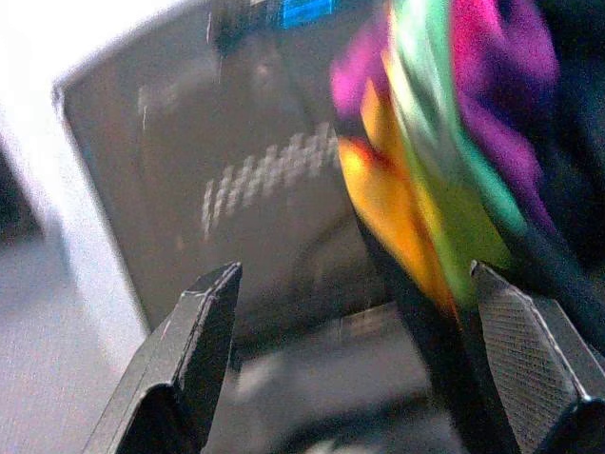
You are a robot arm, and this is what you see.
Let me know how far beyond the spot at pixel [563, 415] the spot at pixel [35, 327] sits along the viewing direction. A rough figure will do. 0.35 m.
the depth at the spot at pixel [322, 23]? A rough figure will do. 0.31 m.
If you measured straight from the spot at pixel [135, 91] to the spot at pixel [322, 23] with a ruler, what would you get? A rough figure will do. 0.16 m.
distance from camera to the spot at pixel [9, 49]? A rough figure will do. 0.42 m.
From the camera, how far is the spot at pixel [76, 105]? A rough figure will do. 0.33 m.
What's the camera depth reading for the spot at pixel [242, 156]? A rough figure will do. 0.33 m.
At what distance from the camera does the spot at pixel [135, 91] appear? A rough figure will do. 0.32 m.
